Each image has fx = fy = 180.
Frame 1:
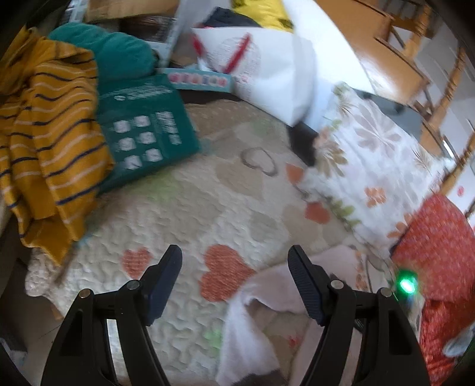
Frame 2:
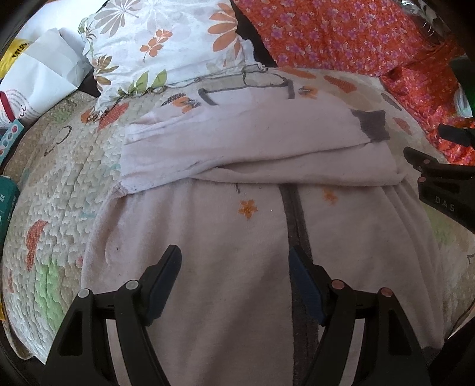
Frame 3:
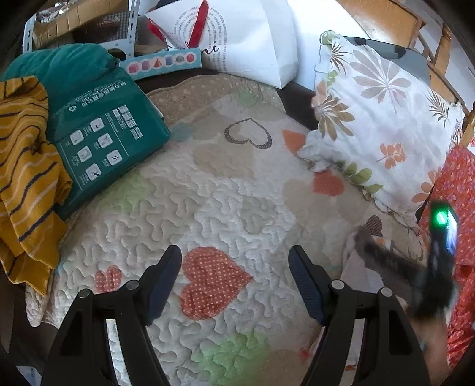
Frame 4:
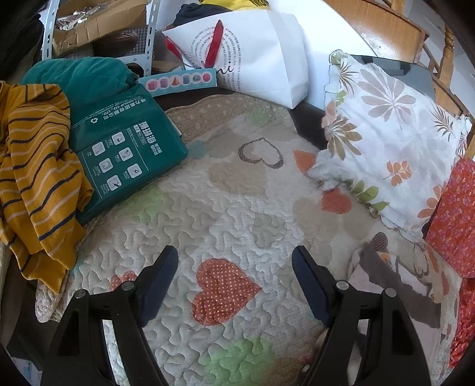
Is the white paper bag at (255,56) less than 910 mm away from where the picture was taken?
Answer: Yes
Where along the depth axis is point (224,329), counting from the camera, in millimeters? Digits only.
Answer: 173
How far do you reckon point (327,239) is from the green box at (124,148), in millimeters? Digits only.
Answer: 379
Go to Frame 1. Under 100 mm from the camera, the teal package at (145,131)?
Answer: No
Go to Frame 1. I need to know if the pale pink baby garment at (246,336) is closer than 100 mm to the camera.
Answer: No
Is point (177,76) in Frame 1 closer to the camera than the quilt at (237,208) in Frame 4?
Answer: No
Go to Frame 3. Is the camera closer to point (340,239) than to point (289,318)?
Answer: No
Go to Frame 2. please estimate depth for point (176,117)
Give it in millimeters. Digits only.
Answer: 236
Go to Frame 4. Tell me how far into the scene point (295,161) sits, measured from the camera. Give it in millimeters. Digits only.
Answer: 411
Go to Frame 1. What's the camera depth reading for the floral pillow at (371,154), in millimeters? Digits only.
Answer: 402
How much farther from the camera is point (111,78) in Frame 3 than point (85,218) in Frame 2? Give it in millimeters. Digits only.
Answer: 52
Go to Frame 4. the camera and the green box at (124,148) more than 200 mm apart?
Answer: Yes
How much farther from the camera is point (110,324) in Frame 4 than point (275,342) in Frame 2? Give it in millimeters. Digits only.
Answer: 41
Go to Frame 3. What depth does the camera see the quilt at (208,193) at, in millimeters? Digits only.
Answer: 266
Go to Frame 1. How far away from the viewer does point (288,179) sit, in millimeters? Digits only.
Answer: 466
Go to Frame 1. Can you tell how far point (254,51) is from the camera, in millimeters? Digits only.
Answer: 376
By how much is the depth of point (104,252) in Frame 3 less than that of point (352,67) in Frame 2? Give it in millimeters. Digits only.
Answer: 207
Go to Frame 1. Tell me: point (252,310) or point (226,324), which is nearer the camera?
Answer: point (226,324)
